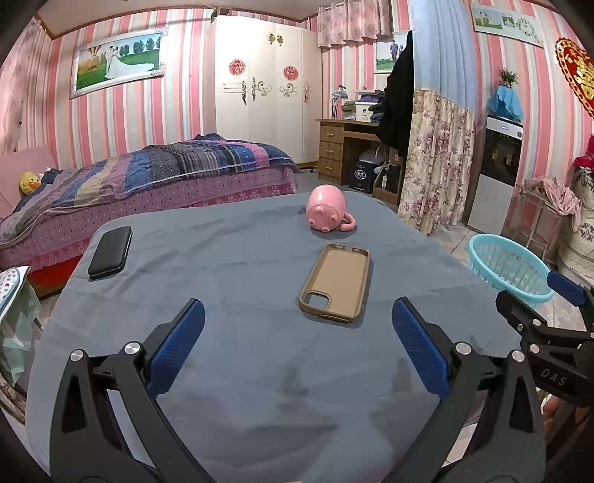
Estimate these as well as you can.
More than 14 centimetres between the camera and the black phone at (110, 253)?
yes
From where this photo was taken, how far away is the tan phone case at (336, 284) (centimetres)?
It's 30.3 centimetres away.
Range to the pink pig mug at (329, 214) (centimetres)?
41.3 centimetres or so.
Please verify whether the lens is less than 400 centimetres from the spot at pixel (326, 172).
yes
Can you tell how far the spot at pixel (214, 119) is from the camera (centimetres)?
233.9 centimetres, roughly.
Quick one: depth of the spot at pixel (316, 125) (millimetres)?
3058 millimetres.
